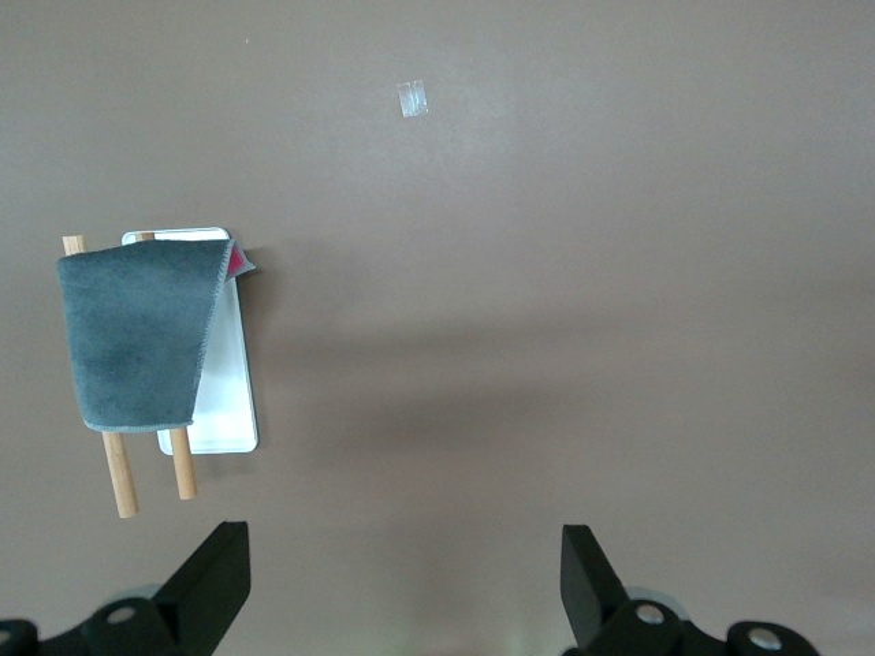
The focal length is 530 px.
Question: Please report the left/right offset of the dark grey cloth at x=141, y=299 from the gripper. Answer in inches.
Answer: 9.1in to the left, approximately.

Question: What's the approach distance from the fingertips to the dark grey cloth (inches)?
Answer: I'd say 10.3in.

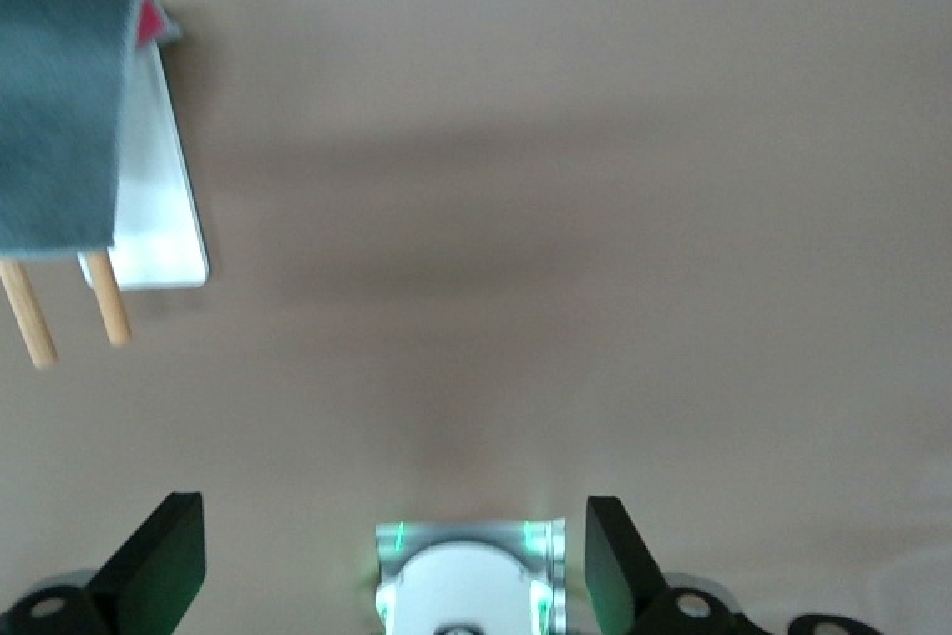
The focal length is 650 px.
Question: Please report the left/right offset of the dark grey cloth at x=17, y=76 from the gripper. Answer in inches.
Answer: 9.1in to the left, approximately.

Question: What's the approach distance from the fingertips to the dark grey cloth (inches)?
Answer: I'd say 8.4in.

